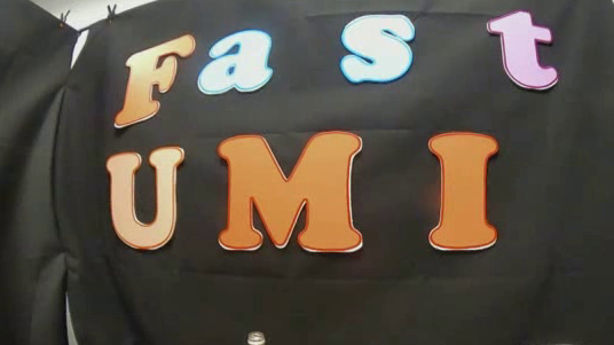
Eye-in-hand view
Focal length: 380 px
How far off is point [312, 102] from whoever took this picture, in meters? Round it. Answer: Its depth is about 0.92 m.
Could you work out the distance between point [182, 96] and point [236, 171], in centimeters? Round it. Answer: Looks like 33 cm.
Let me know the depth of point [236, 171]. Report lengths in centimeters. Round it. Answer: Around 93 cm.
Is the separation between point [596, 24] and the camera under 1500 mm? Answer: yes
